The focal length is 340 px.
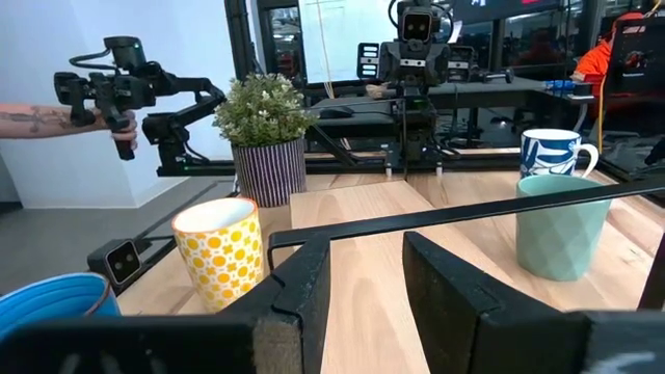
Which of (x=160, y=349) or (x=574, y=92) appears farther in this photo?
(x=574, y=92)

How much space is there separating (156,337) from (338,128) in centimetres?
104.7

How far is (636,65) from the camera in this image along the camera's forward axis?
6.175 feet

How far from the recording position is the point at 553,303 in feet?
1.115

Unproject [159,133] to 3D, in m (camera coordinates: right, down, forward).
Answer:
(-0.440, -0.135, 0.826)

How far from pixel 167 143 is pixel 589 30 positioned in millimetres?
3604

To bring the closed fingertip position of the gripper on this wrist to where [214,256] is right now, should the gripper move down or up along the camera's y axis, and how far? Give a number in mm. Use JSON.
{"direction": "down", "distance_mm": 46}

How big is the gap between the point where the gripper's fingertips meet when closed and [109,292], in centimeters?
23.5

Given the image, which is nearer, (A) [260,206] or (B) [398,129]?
(A) [260,206]

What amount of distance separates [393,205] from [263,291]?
1.383ft

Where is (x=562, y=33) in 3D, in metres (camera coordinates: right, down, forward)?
(2.020, -1.395, 3.022)

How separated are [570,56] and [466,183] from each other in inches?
128.63

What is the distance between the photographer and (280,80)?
0.584m

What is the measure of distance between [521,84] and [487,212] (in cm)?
97.1

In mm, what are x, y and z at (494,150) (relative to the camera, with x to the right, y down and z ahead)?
(381, -94, 827)

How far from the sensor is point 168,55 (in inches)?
107.69

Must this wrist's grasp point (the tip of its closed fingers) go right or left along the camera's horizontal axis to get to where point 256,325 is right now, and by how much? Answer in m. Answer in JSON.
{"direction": "left", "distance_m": 0.019}

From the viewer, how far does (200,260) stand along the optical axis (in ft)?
1.058

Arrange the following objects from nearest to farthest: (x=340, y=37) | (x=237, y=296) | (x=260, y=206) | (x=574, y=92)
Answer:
(x=237, y=296) < (x=260, y=206) < (x=574, y=92) < (x=340, y=37)

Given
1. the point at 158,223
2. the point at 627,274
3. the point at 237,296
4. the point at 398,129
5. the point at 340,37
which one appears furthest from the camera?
the point at 340,37

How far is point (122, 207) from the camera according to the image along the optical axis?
2.762 m

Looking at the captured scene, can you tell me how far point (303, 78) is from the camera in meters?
3.255

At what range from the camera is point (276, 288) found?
2.64 inches

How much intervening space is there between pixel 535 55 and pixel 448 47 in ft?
10.767

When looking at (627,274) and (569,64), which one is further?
(569,64)

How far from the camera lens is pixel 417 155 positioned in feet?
2.429

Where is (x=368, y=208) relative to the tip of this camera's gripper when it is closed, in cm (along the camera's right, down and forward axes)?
(3.1, 1.0, 36.8)
